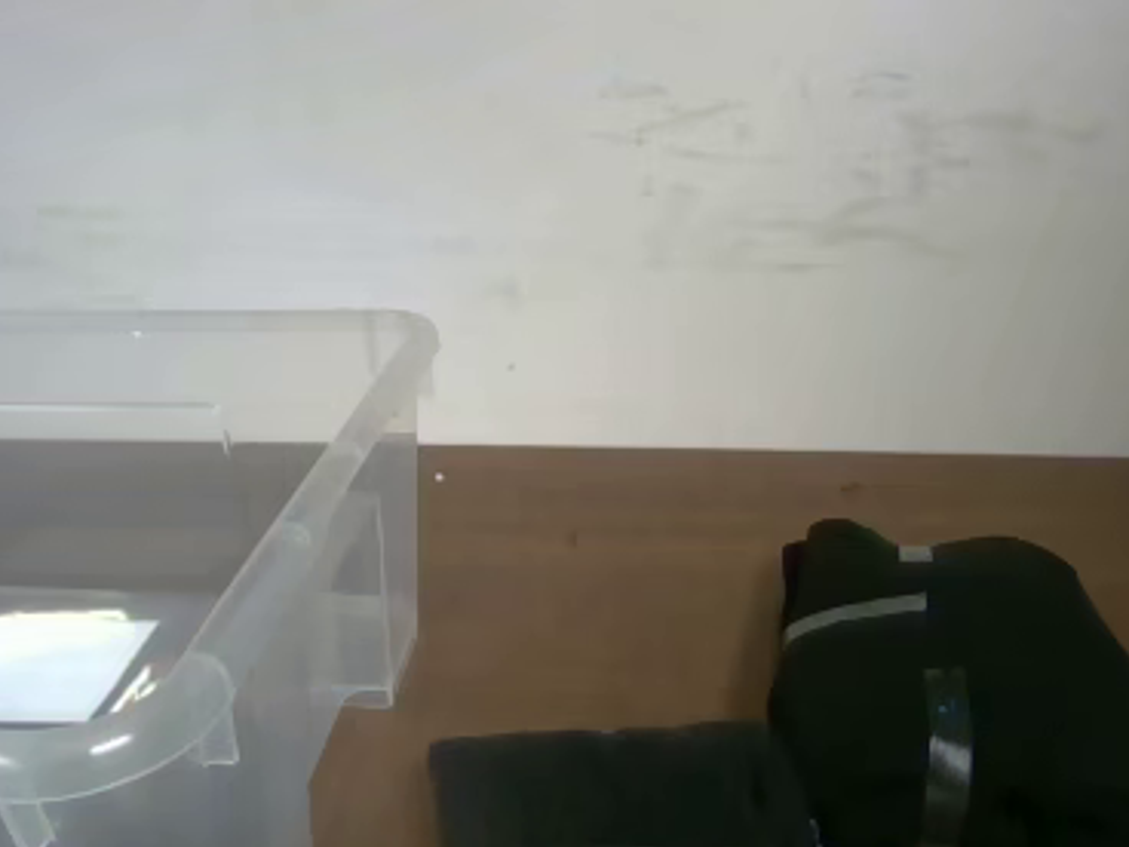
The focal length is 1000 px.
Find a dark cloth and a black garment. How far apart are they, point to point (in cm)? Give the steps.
Dark cloth: pixel (688, 787), depth ≈ 30.9 cm
Black garment: pixel (1072, 784), depth ≈ 29.2 cm
Gap in the image plane ≈ 11.2 cm
Depth gap = 30.9 − 29.2 = 1.7 cm
Total distance = √(gap in the image plane² + depth gap²) = √(11.2² + 1.7²) = 11.3 cm
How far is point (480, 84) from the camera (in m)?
0.53
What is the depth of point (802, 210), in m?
0.55
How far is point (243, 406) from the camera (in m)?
0.42
